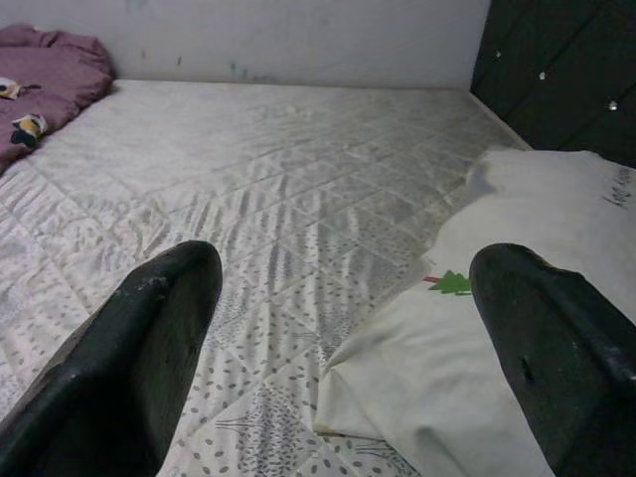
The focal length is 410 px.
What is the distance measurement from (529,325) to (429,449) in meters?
0.33

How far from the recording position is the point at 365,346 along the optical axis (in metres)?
0.41

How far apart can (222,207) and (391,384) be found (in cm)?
47.9

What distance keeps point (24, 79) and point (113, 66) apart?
0.28 m

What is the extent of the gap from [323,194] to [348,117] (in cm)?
43.4

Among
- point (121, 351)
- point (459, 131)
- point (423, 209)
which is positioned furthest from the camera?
point (459, 131)

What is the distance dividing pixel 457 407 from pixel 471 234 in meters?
0.21

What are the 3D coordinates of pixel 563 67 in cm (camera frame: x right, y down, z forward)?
(53.5, -37.7, 90.5)

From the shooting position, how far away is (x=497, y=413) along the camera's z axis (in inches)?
13.29

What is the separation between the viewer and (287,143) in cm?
98.9

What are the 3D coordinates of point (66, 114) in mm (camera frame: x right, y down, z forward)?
(-664, -314, 1045)

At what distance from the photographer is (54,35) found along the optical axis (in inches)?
50.11

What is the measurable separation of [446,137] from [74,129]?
0.94 metres

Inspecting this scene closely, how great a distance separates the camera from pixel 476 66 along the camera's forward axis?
132.5cm

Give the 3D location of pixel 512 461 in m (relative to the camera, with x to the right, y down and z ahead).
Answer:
(0.153, 0.183, 0.329)

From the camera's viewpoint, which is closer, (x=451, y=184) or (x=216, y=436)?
(x=216, y=436)

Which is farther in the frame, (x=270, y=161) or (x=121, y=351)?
(x=270, y=161)

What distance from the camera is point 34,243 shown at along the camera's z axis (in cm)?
64.4

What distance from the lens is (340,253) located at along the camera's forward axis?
0.65m

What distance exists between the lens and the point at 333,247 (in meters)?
0.66

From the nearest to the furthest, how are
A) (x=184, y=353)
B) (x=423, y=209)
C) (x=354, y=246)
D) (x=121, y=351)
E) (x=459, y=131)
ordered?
(x=121, y=351)
(x=184, y=353)
(x=354, y=246)
(x=423, y=209)
(x=459, y=131)

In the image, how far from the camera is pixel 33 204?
73.8cm

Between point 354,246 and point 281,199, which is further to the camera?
point 281,199
